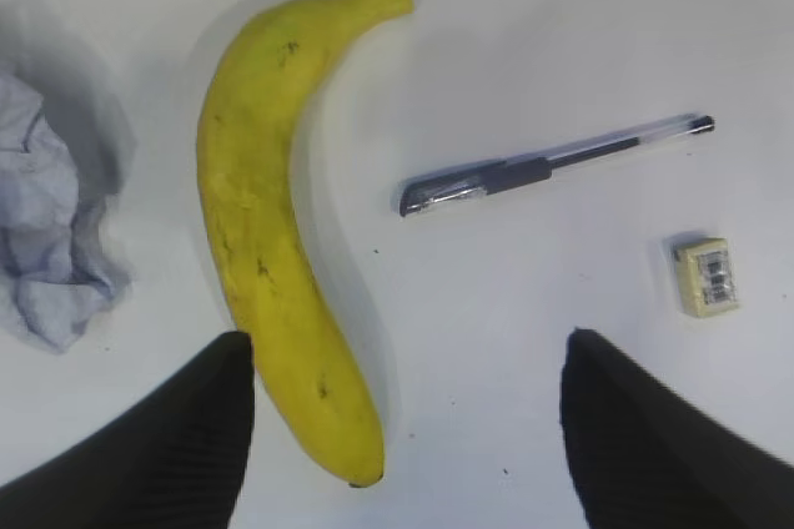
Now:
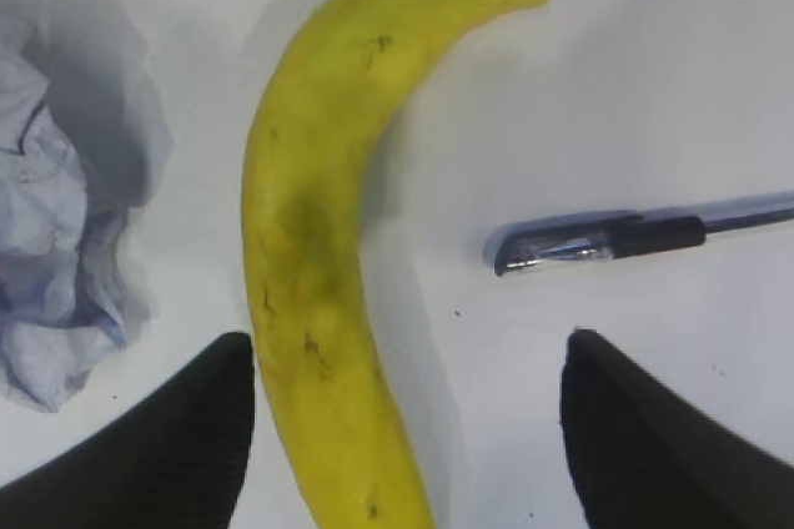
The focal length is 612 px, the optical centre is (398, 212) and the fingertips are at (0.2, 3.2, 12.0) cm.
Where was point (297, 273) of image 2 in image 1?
[246, 219]
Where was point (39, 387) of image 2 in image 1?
[50, 333]
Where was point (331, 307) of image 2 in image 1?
[275, 242]
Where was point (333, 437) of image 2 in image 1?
[286, 339]
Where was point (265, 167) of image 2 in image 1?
[214, 144]
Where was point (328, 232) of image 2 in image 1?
[268, 187]
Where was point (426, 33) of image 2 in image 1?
[324, 38]
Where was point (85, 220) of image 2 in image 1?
[77, 199]
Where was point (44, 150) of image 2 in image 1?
[43, 147]
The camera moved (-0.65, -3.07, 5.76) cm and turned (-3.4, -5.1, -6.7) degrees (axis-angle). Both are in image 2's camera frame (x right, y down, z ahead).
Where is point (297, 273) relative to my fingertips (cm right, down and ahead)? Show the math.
Same point in image 1: (246, 219)
Lens distortion: small
Corrected for the turn = (246, 219) rotated by (3.4, 5.1, 6.7) degrees = (305, 169)
Parallax in y = 169 - 273 = -104 px
Pixels from centre = 169 - 212 = -43 px
Depth = (focal length × move down - pixels from centre × move ahead) / parallax = (612 × (-3.07) - (-43) × 5.76) / (-104) = (-1878.84 - (-247.68)) / (-104) = -1631.16 / (-104) = 15.7 cm
Right of the camera = (x - centre x) × depth / focal length = (297 - 398) × 15.7 / 612 = -2.6 cm
Down from the camera = (y - centre y) × depth / focal length = (273 - 212) × 15.7 / 612 = 1.6 cm
From the fingertips = (right, down, depth) - fingertips = (-2.6, 1.6, 15.7) - (0.2, 3.2, 12.0) = (-2.8, -1.6, 3.7) cm
Between the fingers? no
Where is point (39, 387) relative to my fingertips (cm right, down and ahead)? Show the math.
Same point in image 1: (50, 333)
Lens distortion: small
Corrected for the turn = (50, 333) rotated by (3.4, 5.1, 6.7) degrees = (112, 255)
Parallax in y = 255 - 387 = -132 px
Pixels from centre = 255 - 212 = 43 px
Depth = (focal length × move down - pixels from centre × move ahead) / parallax = (612 × (-3.07) - 43 × 5.76) / (-132) = (-1878.84 - 247.68) / (-132) = -2126.52 / (-132) = 16.1 cm
Right of the camera ≈ -9.3 cm
Down from the camera ≈ 4.5 cm
From the fingertips = (right, down, depth) - fingertips = (-9.3, 4.5, 16.1) - (0.2, 3.2, 12.0) = (-9.5, 1.3, 4.1) cm
Between the fingers? no
